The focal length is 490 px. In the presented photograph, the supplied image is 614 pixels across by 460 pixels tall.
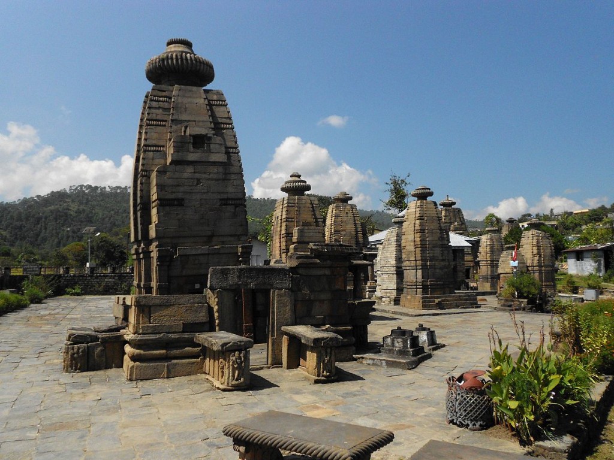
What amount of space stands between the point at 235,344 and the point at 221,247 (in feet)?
13.8

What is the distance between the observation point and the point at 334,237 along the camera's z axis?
78.5 feet

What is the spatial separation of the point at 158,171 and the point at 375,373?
6.11m

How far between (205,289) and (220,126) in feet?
14.9

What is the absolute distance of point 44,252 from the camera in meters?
79.4

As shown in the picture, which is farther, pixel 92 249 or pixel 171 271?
pixel 92 249

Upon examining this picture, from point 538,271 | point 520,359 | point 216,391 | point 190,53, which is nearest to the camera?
point 520,359

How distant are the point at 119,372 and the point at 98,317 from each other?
12.1m

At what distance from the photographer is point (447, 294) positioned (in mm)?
20125

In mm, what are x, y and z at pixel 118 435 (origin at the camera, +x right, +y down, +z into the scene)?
(-1912, 2088, 4984)

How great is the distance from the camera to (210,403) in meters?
6.12

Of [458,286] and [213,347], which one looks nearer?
[213,347]

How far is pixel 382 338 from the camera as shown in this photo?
12.3 meters

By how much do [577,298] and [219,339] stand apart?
18424 millimetres

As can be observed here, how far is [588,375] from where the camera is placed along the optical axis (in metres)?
5.54

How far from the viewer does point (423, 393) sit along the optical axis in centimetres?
666

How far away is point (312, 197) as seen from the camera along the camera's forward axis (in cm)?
2009

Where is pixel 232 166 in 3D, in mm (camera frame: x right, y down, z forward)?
(-1675, -1444, 11117)

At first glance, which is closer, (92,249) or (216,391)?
(216,391)

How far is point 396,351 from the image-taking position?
9.00 metres

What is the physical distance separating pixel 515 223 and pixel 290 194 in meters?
36.1

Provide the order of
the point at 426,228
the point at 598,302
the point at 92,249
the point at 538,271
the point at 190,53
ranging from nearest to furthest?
the point at 598,302 → the point at 190,53 → the point at 426,228 → the point at 538,271 → the point at 92,249

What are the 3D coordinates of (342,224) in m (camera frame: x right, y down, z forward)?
(1.75, -0.28, 24.08)
